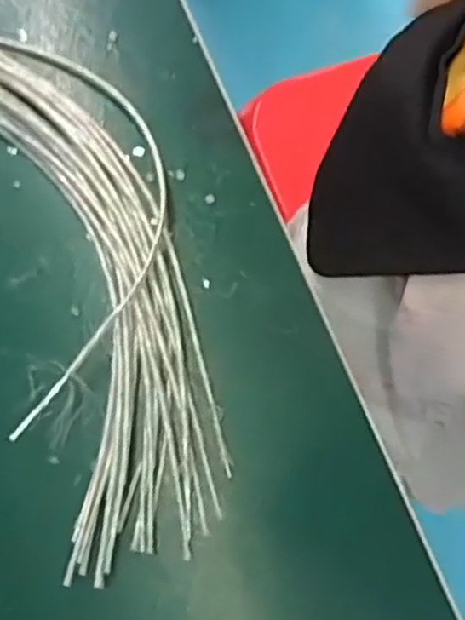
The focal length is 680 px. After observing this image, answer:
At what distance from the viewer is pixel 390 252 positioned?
1.437 ft

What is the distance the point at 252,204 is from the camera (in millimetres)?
486

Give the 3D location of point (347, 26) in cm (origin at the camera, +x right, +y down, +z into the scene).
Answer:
(29.4, -71.8, 168.0)

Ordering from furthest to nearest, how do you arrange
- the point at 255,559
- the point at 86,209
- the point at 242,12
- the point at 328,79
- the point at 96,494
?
the point at 242,12
the point at 328,79
the point at 255,559
the point at 86,209
the point at 96,494

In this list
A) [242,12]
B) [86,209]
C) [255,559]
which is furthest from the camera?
[242,12]

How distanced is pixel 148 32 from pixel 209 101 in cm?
8.0

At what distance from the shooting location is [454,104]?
36.9 cm

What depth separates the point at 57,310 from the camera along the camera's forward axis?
0.459 m

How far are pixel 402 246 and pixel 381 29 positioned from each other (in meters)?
1.474

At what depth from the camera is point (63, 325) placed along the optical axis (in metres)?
0.455

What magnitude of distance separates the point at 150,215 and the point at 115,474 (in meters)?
0.174

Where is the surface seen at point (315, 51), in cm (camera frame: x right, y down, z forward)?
(21.4, -65.4, 168.4)

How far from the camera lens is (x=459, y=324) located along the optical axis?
0.424 meters

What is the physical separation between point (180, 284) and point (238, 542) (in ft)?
0.793

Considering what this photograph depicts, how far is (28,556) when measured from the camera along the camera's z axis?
1.822ft

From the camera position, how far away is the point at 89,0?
54.0 centimetres

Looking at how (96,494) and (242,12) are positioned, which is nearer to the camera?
(96,494)

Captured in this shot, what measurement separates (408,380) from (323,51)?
1370 millimetres

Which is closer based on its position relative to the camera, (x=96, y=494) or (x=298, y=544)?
(x=96, y=494)

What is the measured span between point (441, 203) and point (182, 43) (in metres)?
0.257

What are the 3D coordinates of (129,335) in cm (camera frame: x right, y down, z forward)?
(-6.3, 1.5, 43.6)

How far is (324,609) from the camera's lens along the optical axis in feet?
1.800

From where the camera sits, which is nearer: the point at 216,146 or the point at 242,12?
the point at 216,146
